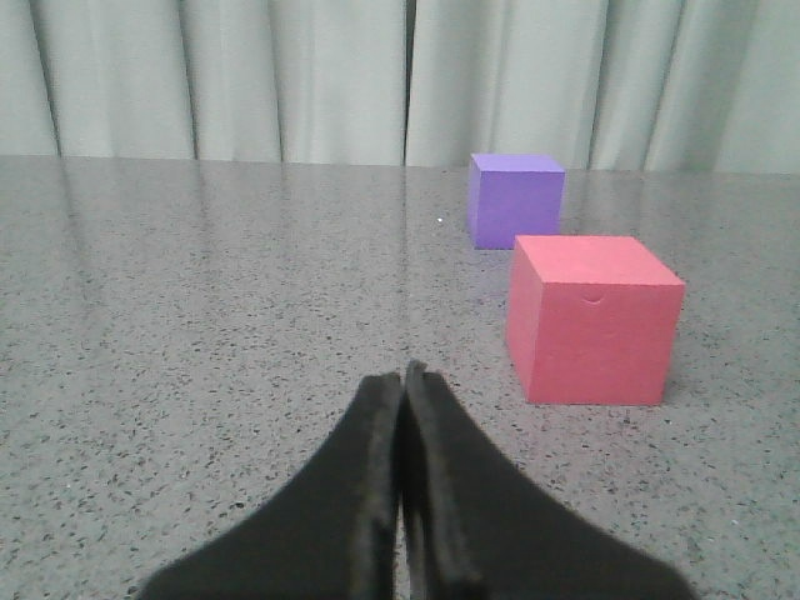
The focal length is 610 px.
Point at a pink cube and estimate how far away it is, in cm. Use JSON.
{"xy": [595, 300], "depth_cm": 25.8}
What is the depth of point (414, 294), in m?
0.386
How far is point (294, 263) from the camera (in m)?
0.431
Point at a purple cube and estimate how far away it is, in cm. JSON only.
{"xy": [515, 188], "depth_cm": 44.5}
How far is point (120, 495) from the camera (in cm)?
22.1
